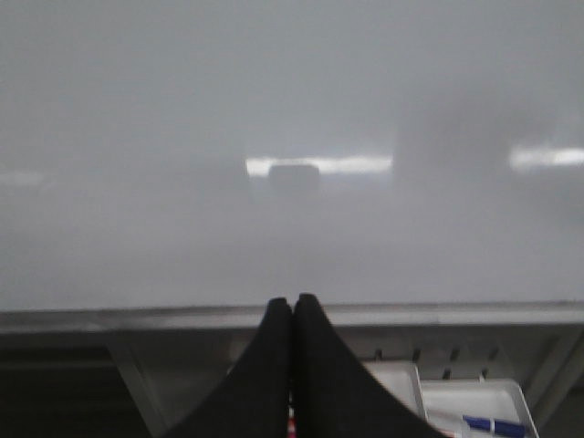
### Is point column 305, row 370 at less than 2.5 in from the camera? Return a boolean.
false

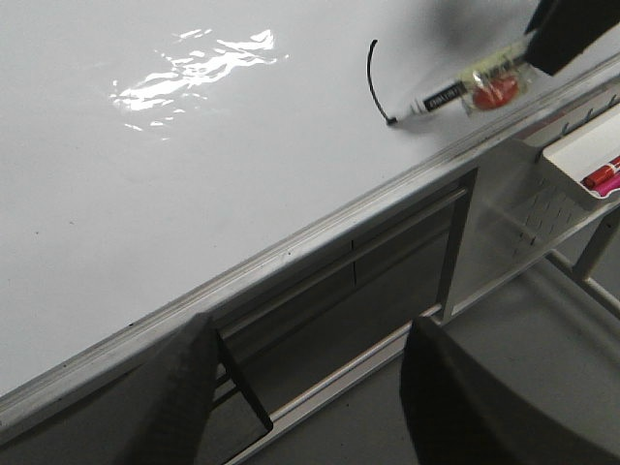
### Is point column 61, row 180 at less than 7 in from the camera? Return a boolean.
false

